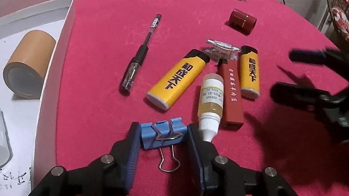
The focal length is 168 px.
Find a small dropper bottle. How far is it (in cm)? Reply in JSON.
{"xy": [210, 102], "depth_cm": 12.8}
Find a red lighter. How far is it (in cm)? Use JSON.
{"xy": [231, 94], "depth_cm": 14.1}
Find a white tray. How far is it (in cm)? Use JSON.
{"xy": [53, 79], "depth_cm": 12.4}
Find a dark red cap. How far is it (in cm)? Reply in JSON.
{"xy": [242, 21], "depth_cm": 22.7}
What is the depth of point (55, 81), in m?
0.133
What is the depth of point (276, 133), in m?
0.129
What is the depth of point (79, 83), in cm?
15.4
